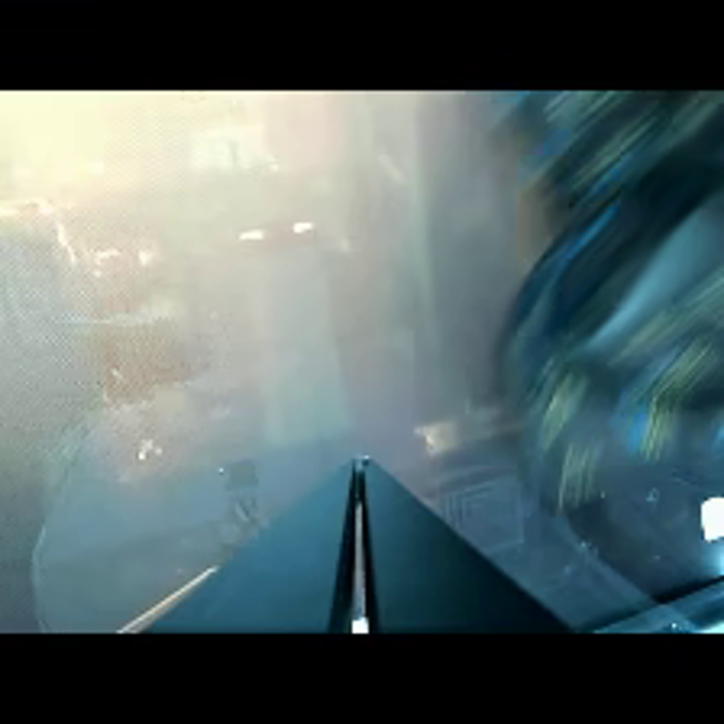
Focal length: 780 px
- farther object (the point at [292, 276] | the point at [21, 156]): point at [292, 276]
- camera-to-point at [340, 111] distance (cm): 29.5
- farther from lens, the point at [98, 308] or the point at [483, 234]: point at [483, 234]
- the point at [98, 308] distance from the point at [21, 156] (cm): 5.6
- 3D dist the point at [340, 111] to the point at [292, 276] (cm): 6.5
